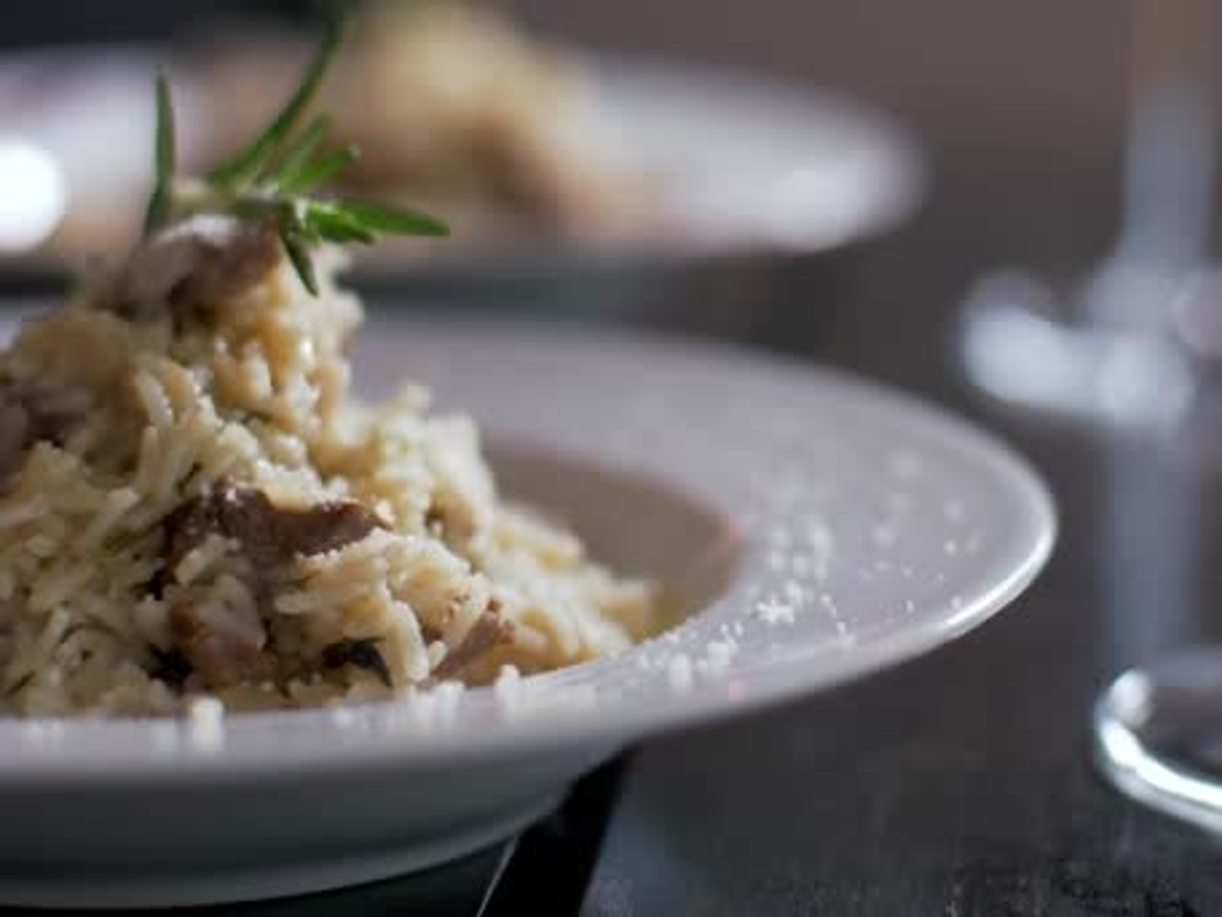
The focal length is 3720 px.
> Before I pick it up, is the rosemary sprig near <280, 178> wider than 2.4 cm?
Yes.
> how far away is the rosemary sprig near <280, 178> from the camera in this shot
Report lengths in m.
Approx. 0.52 m.
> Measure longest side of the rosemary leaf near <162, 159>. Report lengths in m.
Approx. 0.02 m.
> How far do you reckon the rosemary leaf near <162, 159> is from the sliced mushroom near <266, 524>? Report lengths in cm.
Approx. 7 cm.
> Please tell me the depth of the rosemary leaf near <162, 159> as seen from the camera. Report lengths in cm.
Approx. 52 cm.
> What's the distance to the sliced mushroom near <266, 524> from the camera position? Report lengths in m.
Approx. 0.47 m.
